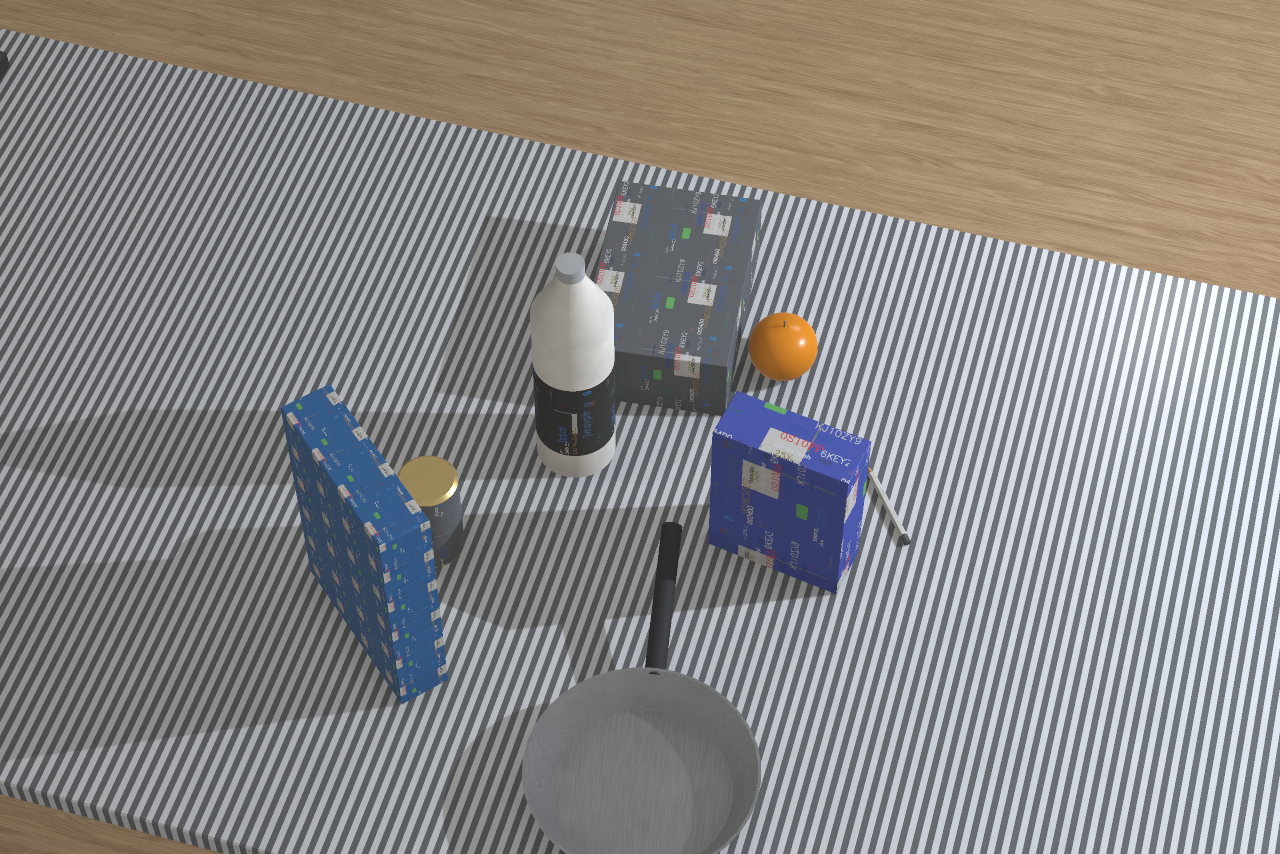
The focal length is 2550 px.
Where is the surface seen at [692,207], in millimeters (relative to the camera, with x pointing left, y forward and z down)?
(-61, 2954, -254)

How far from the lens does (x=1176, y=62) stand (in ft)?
13.415

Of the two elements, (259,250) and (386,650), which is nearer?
(386,650)

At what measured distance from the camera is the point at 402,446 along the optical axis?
9.378 ft

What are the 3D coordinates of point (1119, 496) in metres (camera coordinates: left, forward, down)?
(-0.529, 2.816, 0.077)

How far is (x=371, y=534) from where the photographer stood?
243.4 centimetres

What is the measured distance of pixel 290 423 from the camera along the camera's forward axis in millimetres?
2520

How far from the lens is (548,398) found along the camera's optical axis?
107.61 inches

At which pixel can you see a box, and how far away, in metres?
(678, 292), 2.876 metres

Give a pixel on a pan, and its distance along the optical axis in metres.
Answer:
[643,753], 2.615 metres

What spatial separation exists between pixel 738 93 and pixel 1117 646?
62.49 inches

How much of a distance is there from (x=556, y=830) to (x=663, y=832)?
0.108 metres

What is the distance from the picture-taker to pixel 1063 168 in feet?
12.956

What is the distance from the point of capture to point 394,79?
13.341ft

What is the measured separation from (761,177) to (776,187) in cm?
3.1

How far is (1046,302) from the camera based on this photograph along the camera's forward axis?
2.985 m

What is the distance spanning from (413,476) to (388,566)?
0.239 m

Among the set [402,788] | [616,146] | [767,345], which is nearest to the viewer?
[402,788]

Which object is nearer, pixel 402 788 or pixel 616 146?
pixel 402 788
